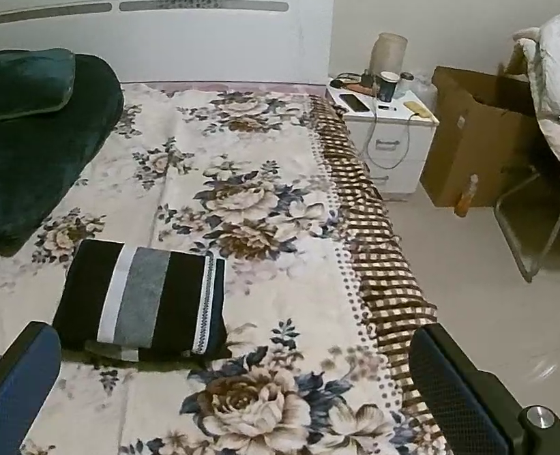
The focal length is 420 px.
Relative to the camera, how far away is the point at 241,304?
2.626 ft

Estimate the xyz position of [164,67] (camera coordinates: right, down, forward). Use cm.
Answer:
(-43.6, -61.3, 149.6)

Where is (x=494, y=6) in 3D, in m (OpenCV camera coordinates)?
(1.010, -0.981, 1.557)

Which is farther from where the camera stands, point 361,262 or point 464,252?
point 464,252

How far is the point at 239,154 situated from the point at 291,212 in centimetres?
27.0

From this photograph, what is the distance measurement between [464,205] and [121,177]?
1.473 metres

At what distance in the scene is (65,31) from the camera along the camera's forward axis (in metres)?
1.328

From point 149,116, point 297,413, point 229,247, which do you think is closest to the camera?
point 297,413

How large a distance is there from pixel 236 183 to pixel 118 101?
516 mm

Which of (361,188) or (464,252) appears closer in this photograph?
(361,188)

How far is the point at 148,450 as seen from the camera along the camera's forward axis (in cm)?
56.8

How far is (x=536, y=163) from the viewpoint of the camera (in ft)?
5.459

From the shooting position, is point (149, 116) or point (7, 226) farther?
point (149, 116)

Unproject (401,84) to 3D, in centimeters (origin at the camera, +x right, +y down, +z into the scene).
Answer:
(53.7, -60.7, 170.6)

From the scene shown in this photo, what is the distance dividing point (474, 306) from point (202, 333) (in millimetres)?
1178

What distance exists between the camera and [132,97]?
1367mm

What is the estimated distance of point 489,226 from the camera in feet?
6.012

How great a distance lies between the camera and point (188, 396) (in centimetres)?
64.8

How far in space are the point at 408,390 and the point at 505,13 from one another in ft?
5.778

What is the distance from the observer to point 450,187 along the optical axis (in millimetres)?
1788

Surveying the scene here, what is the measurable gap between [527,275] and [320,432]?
140.7cm

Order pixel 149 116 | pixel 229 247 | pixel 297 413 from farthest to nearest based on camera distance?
pixel 149 116
pixel 229 247
pixel 297 413

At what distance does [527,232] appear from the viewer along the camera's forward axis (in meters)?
1.777
